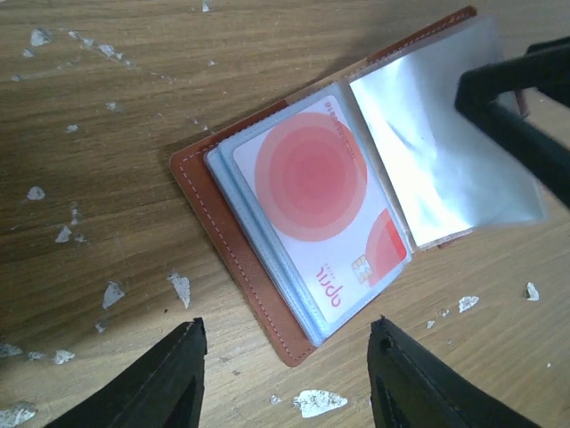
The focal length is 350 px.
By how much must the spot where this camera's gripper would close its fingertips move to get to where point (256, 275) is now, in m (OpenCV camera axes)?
(-0.012, -0.010, 0.054)

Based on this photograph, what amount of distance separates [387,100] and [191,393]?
5.28 inches

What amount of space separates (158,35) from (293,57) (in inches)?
2.25

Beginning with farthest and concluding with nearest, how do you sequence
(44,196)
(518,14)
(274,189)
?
(518,14), (274,189), (44,196)

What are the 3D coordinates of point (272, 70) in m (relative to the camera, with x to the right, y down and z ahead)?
(-0.005, -0.063, 0.150)

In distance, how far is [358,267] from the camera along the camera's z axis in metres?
0.16

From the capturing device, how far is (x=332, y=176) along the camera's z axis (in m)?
0.15

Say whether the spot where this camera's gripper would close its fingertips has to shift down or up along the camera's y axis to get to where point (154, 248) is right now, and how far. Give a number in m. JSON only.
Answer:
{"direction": "up", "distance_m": 0.023}

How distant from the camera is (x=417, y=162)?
159mm

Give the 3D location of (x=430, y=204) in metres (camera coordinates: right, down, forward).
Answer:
(0.069, -0.006, 0.165)

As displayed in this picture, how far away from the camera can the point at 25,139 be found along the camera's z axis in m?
0.11

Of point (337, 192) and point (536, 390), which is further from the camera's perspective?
point (536, 390)

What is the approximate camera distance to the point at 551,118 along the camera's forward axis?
24.6cm

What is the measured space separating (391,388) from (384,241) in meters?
0.09

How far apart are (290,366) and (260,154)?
9.4cm

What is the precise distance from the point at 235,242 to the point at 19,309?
0.08 metres

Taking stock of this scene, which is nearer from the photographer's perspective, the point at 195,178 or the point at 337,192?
the point at 195,178

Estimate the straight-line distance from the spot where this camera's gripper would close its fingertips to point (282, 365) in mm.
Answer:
68

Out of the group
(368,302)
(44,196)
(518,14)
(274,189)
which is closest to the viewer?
(44,196)

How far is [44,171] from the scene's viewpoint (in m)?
0.12

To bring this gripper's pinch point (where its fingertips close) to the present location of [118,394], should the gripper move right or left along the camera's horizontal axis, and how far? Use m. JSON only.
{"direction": "left", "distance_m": 0.029}

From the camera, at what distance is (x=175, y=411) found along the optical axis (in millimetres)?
81

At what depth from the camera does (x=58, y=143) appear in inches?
4.58

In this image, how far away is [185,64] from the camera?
0.13 metres

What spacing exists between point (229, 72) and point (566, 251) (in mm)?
275

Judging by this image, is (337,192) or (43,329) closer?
(43,329)

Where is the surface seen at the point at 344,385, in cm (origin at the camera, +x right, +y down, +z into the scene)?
(3.0, 8.2, 17.0)
